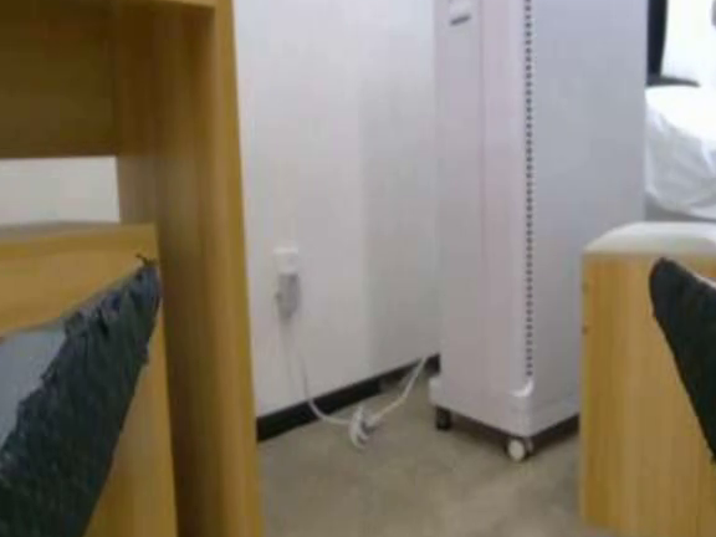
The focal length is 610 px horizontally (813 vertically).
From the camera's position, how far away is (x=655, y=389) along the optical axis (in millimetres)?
1065

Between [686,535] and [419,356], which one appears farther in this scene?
[419,356]

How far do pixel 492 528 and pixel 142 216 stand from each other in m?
0.773

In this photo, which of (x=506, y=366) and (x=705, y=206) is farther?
(x=705, y=206)

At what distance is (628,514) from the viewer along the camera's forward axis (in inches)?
43.91

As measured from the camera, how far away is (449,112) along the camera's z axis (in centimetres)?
152.5

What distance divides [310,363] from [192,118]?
0.983 m

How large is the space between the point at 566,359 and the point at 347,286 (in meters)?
0.653

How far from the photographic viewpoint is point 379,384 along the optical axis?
192.1cm

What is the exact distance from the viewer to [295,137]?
1.686 m

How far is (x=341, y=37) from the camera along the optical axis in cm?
178.8

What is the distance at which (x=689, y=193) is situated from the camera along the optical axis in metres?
2.307

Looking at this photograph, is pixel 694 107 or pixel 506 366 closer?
pixel 506 366

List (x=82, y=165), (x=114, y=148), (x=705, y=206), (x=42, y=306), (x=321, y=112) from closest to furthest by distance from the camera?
(x=42, y=306), (x=114, y=148), (x=82, y=165), (x=321, y=112), (x=705, y=206)

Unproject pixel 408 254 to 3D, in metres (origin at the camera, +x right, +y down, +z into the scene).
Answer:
(0.163, -0.035, 1.995)

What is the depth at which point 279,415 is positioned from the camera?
165.7 centimetres

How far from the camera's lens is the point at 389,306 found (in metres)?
1.941

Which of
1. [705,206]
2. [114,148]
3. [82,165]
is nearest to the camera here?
[114,148]

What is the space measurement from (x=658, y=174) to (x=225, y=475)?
213.4 centimetres

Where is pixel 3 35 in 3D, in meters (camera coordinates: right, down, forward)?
(-0.499, -0.246, 0.852)

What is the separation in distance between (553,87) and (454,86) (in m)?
0.239

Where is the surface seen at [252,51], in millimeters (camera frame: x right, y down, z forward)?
(-275, -423, 1589)

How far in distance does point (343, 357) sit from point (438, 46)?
28.29 inches
